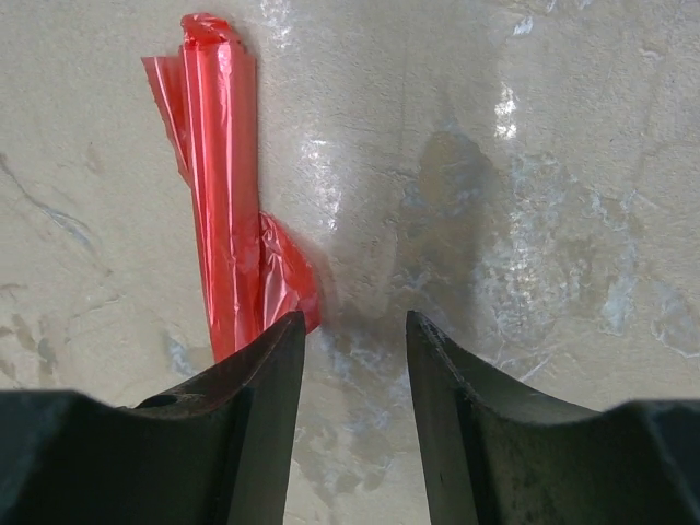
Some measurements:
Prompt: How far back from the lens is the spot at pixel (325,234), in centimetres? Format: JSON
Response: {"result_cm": 15}

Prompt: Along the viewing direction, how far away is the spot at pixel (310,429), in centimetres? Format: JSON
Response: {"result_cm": 19}

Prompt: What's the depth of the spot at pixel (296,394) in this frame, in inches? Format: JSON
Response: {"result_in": 5}

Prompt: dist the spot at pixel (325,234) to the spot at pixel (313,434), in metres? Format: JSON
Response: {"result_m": 0.09}

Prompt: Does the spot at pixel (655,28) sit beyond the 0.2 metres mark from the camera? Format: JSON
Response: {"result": false}

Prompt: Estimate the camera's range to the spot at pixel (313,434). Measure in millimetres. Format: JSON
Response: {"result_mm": 187}

